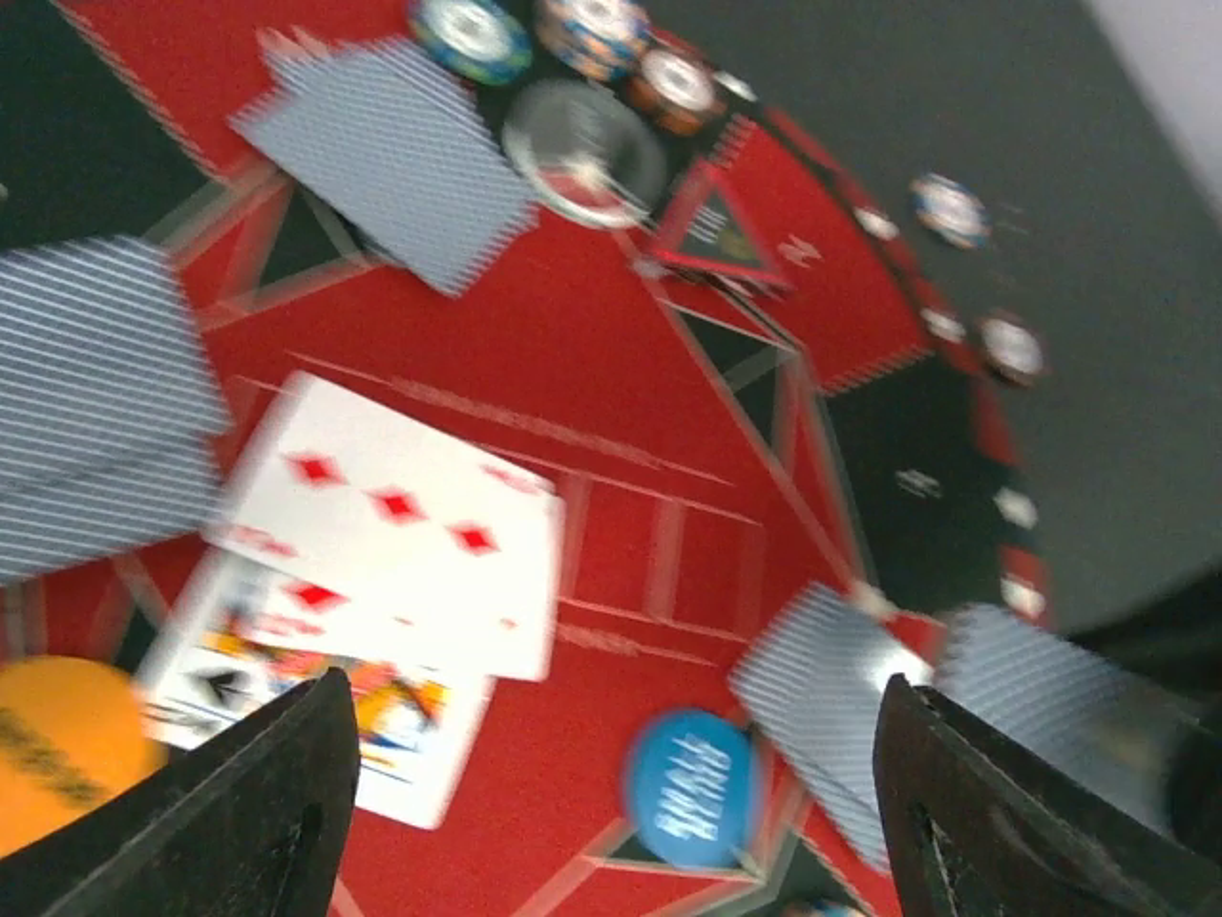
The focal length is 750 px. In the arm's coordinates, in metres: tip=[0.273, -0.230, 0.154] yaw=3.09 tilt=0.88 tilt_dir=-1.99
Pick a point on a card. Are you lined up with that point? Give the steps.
Card: at (205, 677)
Spot straight below the gripper: (430, 730)
Offset right in the image ≈ -0.062 m
Offset up in the image ≈ 0.013 m
Image right, in the arm's axes = (cos(yaw), sin(yaw)) = (cos(3.09), sin(3.09)) = (-0.999, 0.052)
Image up, in the arm's axes = (-sin(yaw), cos(yaw)) = (-0.052, -0.999)
Move = offset right * image right + offset up * image up = -0.062 * (-0.999, 0.052) + 0.013 * (-0.052, -0.999) = (0.061, -0.016) m
Goal = tip + move = (0.273, -0.230) + (0.061, -0.016) = (0.334, -0.246) m
Distance to move = sqrt(0.061^2 + (-0.016)^2) = 0.063 m
Lined up (within 0.02 m)? 0.063 >= 0.02, so no
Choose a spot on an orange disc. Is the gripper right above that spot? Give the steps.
Orange disc: at (73, 746)
Spot straight below the gripper: (430, 730)
Offset right in the image ≈ -0.088 m
Offset up in the image ≈ -0.005 m
Image right, in the arm's axes = (cos(yaw), sin(yaw)) = (cos(3.09), sin(3.09)) = (-0.999, 0.052)
Image up, in the arm's axes = (-sin(yaw), cos(yaw)) = (-0.052, -0.999)
Move = offset right * image right + offset up * image up = -0.088 * (-0.999, 0.052) + (-0.005) * (-0.052, -0.999) = (0.088, 0.000) m
Goal = tip + move = (0.273, -0.230) + (0.088, 0.000) = (0.361, -0.230) m
Distance to move = sqrt(0.088^2 + 0.000^2) = 0.088 m
Lined up (within 0.02 m)? 0.088 >= 0.02, so no
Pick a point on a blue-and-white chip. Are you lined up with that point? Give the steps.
Blue-and-white chip: at (468, 37)
Spot straight below the gripper: (430, 730)
Offset right in the image ≈ -0.011 m, after correcting for the viewing angle (in raw pixels, the point is right of the landing spot)
Offset up in the image ≈ 0.257 m
Image right, in the arm's axes = (cos(yaw), sin(yaw)) = (cos(3.09), sin(3.09)) = (-0.999, 0.052)
Image up, in the arm's axes = (-sin(yaw), cos(yaw)) = (-0.052, -0.999)
Move = offset right * image right + offset up * image up = -0.011 * (-0.999, 0.052) + 0.257 * (-0.052, -0.999) = (-0.002, -0.257) m
Goal = tip + move = (0.273, -0.230) + (-0.002, -0.257) = (0.271, -0.487) m
Distance to move = sqrt((-0.002)^2 + (-0.257)^2) = 0.257 m
Lined up (within 0.02 m)? 0.257 >= 0.02, so no
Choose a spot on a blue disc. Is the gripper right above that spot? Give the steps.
Blue disc: at (694, 772)
Spot straight below the gripper: (430, 730)
Offset right in the image ≈ 0.087 m
Offset up in the image ≈ -0.012 m
Image right, in the arm's axes = (cos(yaw), sin(yaw)) = (cos(3.09), sin(3.09)) = (-0.999, 0.052)
Image up, in the arm's axes = (-sin(yaw), cos(yaw)) = (-0.052, -0.999)
Move = offset right * image right + offset up * image up = 0.087 * (-0.999, 0.052) + (-0.012) * (-0.052, -0.999) = (-0.086, 0.017) m
Goal = tip + move = (0.273, -0.230) + (-0.086, 0.017) = (0.187, -0.213) m
Distance to move = sqrt((-0.086)^2 + 0.017^2) = 0.088 m
Lined up (within 0.02 m)? 0.088 >= 0.02, so no
